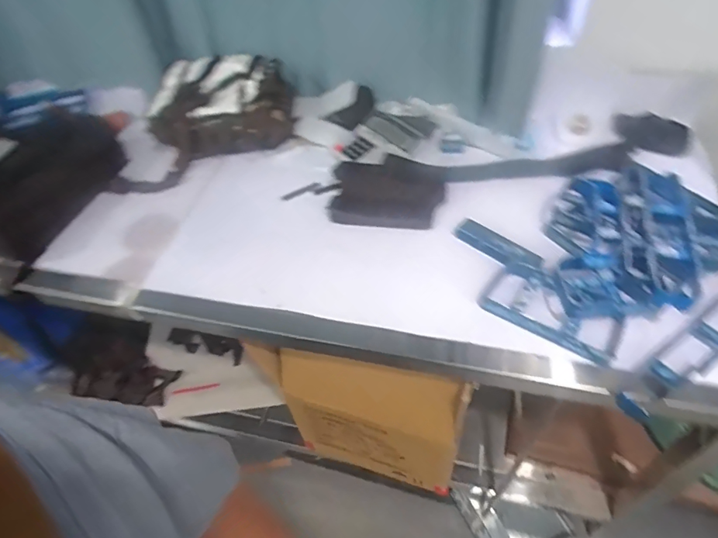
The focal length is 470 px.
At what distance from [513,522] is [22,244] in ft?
4.655

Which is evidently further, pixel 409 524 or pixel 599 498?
pixel 409 524

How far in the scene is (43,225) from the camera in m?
1.033

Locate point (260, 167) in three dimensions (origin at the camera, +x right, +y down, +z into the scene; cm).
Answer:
(-24.1, -24.8, 115.5)

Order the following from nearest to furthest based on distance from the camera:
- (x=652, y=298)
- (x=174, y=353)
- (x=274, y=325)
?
(x=652, y=298)
(x=274, y=325)
(x=174, y=353)

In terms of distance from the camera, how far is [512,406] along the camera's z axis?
129.6 cm

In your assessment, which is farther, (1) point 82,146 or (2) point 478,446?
(2) point 478,446

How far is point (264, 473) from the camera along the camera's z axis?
4.766 feet

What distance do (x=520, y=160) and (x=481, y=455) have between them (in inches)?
30.14

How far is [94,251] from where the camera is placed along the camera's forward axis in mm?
1003

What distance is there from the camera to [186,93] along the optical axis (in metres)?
1.174

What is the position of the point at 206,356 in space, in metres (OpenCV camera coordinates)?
(-0.485, 0.280, 1.510)

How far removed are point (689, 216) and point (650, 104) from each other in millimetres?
455

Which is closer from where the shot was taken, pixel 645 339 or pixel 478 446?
pixel 645 339

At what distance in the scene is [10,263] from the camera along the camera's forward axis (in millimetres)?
1020

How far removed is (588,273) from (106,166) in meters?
1.097

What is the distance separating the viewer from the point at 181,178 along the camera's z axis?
1.162 meters

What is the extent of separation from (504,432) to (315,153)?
0.880 metres

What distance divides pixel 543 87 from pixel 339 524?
1.243m

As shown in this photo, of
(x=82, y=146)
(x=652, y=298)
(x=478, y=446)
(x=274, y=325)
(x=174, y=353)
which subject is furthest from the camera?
(x=174, y=353)

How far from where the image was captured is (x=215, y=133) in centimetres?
115.2

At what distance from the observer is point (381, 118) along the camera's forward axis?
117.3cm

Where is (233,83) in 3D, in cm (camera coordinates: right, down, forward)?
(-30.7, -45.6, 116.3)
